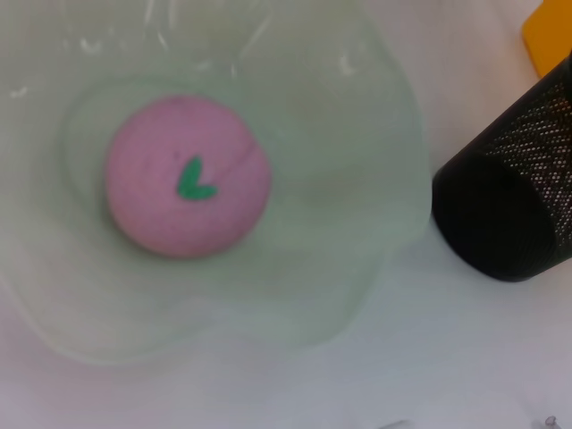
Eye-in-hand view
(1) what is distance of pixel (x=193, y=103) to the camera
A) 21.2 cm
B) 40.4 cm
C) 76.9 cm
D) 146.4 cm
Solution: A
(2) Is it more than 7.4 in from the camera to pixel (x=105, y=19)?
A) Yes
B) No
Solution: A
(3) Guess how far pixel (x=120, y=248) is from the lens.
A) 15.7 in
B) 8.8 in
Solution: B
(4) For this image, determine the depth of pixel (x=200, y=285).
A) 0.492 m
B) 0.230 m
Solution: B
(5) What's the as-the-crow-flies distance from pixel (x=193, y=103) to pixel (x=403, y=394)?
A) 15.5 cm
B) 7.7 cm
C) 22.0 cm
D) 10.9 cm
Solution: A
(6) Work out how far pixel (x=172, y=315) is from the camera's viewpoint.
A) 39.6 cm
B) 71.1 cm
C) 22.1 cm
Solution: C
